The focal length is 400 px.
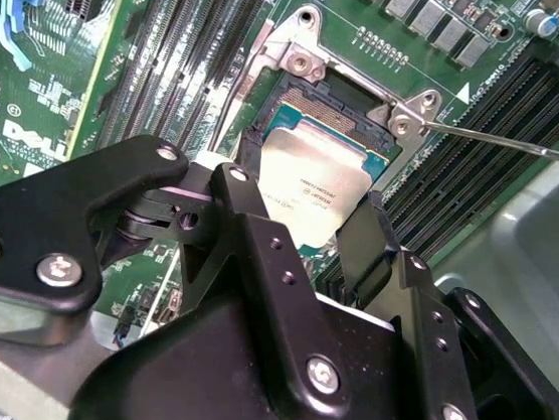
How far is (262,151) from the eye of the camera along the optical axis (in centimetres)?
13.8

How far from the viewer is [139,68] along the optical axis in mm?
143

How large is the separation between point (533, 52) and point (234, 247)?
0.420ft

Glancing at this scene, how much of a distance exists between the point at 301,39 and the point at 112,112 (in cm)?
7.7

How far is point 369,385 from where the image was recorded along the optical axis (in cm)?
7.5

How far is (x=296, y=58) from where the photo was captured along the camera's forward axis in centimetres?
13.7

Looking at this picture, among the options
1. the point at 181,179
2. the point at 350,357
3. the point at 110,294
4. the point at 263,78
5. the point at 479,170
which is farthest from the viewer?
the point at 110,294

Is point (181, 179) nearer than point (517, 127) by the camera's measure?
Yes

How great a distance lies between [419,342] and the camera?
8.4cm

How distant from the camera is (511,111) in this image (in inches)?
5.86

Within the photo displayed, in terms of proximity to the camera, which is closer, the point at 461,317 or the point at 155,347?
the point at 155,347

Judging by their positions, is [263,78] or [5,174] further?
[5,174]

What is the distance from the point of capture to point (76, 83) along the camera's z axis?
0.15 m

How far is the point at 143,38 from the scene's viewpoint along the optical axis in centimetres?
13.7

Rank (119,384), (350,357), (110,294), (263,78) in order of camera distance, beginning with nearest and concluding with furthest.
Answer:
(119,384), (350,357), (263,78), (110,294)

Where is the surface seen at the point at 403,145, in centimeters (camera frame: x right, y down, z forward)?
(5.0, -2.6, 16.1)

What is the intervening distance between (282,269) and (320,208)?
2.88 inches

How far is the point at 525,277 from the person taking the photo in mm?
161

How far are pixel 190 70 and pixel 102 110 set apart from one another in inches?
1.36

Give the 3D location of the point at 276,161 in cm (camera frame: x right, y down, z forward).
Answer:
(-0.1, -1.7, 14.0)

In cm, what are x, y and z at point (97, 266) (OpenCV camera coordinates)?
(-3.1, 0.9, 6.6)

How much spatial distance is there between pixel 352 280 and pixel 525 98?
0.308 feet

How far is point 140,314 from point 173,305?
0.03 metres
